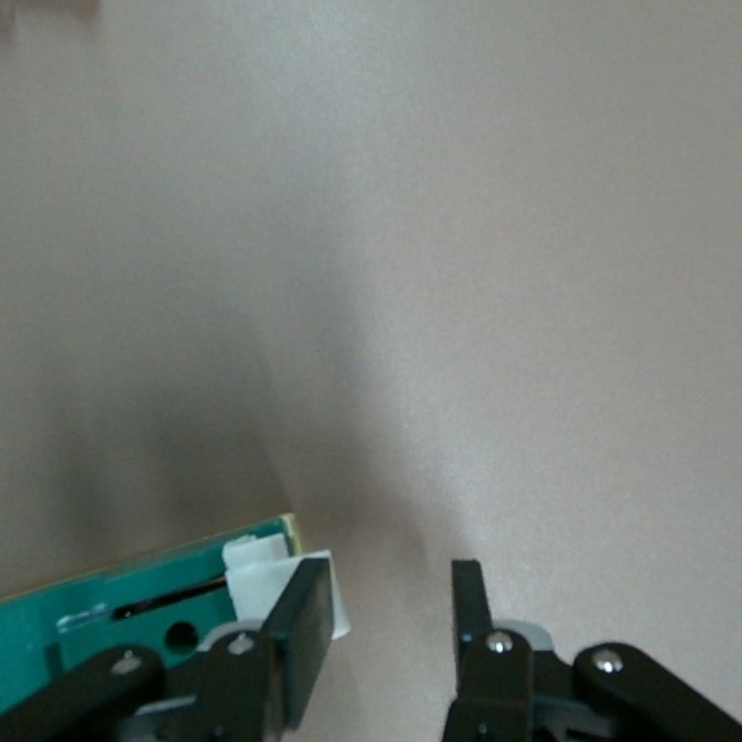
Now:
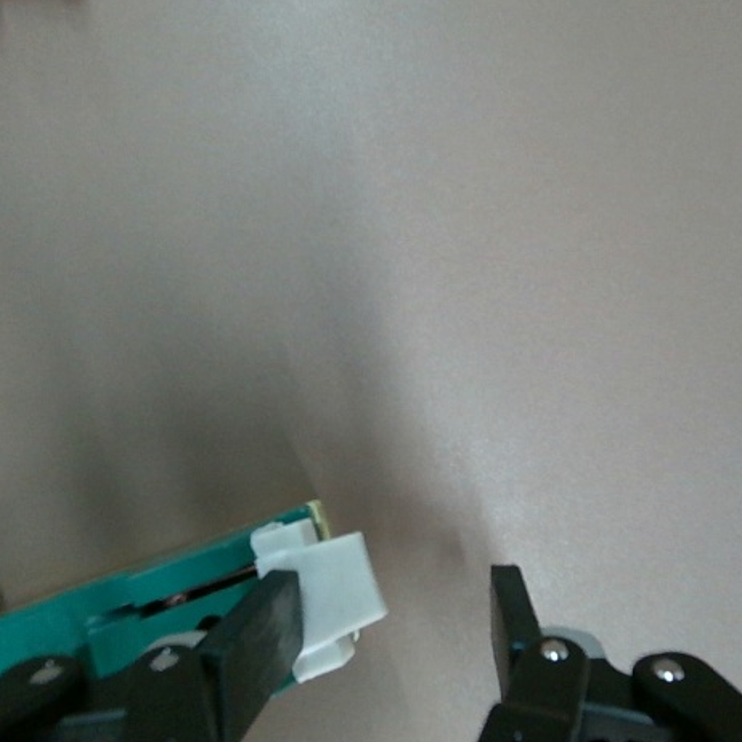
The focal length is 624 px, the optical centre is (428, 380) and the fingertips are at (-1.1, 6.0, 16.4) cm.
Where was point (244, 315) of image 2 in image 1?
[232, 330]
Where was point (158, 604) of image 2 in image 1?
[130, 608]
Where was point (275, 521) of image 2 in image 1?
[248, 533]
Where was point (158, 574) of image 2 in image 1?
[132, 578]
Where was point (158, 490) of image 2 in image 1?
[135, 496]
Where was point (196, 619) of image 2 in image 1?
[166, 624]
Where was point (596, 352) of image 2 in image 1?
[568, 387]
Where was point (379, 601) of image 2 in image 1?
[345, 617]
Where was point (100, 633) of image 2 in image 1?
[71, 633]
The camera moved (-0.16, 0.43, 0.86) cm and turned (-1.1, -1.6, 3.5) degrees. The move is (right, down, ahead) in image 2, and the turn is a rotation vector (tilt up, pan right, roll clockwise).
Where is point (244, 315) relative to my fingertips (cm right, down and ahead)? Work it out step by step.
In image 1: (232, 330)
Lens distortion: small
With the camera's turn undone = (232, 330) rotated by (1.1, 1.6, -3.5) degrees = (248, 330)
Disparity in y = 330 - 315 = 15 px
Pixels from centre = 330 - 380 = -50 px
Depth = (focal length · move down - pixels from centre · move ahead) / disparity = (624 · 0.43 - (-50) · 0.86) / 15 = (268.32 - (-43)) / 15 = 311.32 / 15 = 20.8 cm
Right of the camera = (x - centre x) · depth / focal length = (244 - 428) · 20.8 / 624 = -6.1 cm
Down from the camera = (y - centre y) · depth / focal length = (315 - 380) · 20.8 / 624 = -2.2 cm
Offset = (right, down, depth) - fingertips = (-6.1, -2.2, 20.8) - (-1.1, 6.0, 16.4) = (-5.0, -8.2, 4.4) cm
Is that point where the fingertips would close? no
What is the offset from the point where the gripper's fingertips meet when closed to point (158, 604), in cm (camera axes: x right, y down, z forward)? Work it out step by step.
In image 1: (130, 608)
Lens distortion: small
With the camera's turn undone = (130, 608) rotated by (1.1, 1.6, -3.5) degrees = (167, 609)
Disparity in x = 167 - 158 = 9 px, too small to triangulate
Estimated depth ≈ 15.9 cm
Right of the camera ≈ -7.0 cm
Down from the camera ≈ 5.8 cm
Offset = (right, down, depth) - fingertips = (-7.0, 5.8, 15.9) - (-1.1, 6.0, 16.4) = (-5.9, -0.2, -0.5) cm
Is that point where the fingertips would close? no
